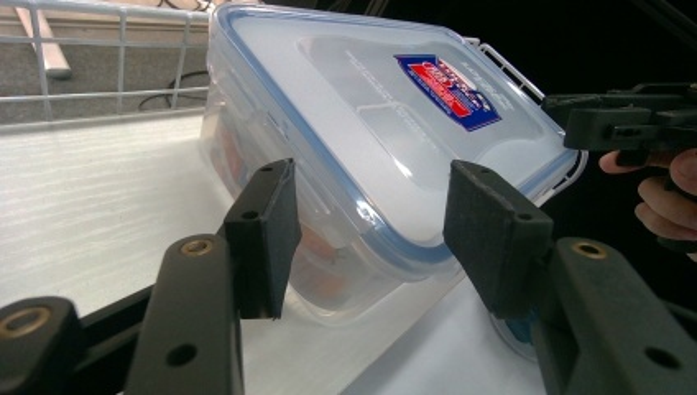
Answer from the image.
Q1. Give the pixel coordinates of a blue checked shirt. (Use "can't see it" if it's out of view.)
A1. can't see it

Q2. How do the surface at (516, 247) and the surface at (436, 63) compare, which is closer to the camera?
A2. the surface at (516, 247)

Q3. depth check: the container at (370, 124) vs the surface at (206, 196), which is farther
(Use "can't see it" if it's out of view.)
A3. the surface at (206, 196)

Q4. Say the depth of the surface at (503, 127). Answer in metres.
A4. 0.197 metres

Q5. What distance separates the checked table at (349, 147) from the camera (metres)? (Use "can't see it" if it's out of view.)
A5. can't see it

